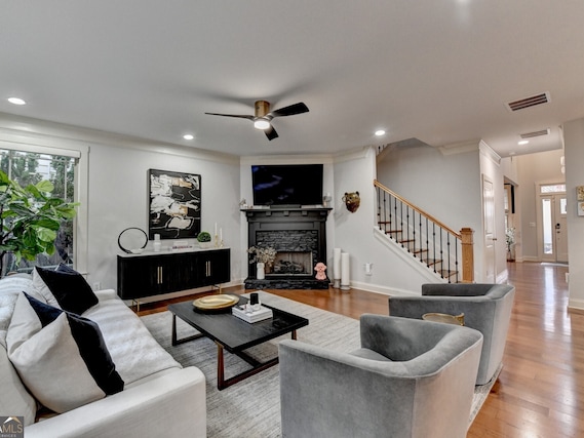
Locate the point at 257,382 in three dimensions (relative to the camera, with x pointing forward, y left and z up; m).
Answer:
(2.20, 0.28, -1.30)

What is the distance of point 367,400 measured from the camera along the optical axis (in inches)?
43.6

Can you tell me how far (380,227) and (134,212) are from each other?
4.40 m

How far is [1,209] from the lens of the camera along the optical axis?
2893 millimetres

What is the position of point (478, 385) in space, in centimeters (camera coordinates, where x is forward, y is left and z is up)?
(212, -141, -126)

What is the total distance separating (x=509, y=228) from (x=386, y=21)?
30.0 ft

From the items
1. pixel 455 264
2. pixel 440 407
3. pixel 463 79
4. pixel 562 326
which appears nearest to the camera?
pixel 440 407

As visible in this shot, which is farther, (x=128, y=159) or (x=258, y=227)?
(x=258, y=227)

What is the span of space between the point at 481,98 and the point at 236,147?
3648 mm

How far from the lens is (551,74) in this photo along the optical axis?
8.71 feet

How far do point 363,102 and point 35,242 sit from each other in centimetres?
395

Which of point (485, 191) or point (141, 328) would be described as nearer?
point (141, 328)

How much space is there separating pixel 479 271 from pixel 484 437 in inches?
153

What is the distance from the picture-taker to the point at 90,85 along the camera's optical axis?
2710 mm

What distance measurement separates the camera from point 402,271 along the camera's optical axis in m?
4.78

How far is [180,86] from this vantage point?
2774 mm

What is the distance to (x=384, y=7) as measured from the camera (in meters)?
1.80

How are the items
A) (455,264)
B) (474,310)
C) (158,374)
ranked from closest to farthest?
(158,374), (474,310), (455,264)

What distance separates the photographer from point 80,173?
3.90 metres

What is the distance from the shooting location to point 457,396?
47.0 inches

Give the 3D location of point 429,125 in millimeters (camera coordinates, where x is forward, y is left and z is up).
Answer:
(4055, -1997, 1357)

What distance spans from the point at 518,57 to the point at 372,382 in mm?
2880

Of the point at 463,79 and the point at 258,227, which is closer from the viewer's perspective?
the point at 463,79
